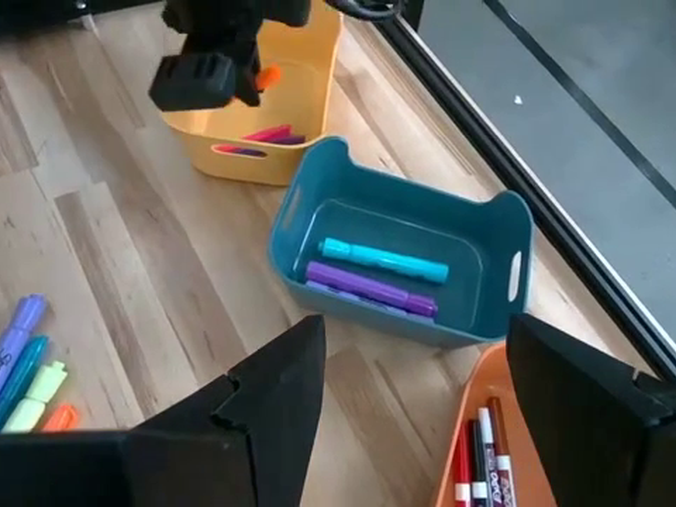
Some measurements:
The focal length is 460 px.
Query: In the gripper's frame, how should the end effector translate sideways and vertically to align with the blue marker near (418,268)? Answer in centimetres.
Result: The sideways and vertical offset from the gripper's axis to the blue marker near (418,268) is 3 centimetres right and 10 centimetres down.
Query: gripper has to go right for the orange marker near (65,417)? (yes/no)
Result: no
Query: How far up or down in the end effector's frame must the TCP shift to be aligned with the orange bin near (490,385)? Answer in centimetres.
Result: The gripper's vertical error to the orange bin near (490,385), expressed in its own frame, is 19 centimetres down.
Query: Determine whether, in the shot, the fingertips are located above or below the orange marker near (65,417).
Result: In the shot, the fingertips are above the orange marker near (65,417).
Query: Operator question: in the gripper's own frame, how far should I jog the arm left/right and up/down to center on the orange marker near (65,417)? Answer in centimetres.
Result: Move the gripper 24 centimetres left and 17 centimetres down.
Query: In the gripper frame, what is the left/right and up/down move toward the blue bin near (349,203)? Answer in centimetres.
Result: The in-plane displacement from the gripper axis to the blue bin near (349,203) amounts to 4 centimetres left and 6 centimetres down.
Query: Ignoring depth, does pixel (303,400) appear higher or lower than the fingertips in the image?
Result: In the image, pixel (303,400) appears lower than the fingertips.
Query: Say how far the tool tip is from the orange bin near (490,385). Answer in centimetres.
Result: 31 centimetres away.
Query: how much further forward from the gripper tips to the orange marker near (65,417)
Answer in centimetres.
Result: Approx. 17 centimetres.
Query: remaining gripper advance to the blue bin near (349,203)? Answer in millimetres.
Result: The blue bin near (349,203) is 342 millimetres ahead.
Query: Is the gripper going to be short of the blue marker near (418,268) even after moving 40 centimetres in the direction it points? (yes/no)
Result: no
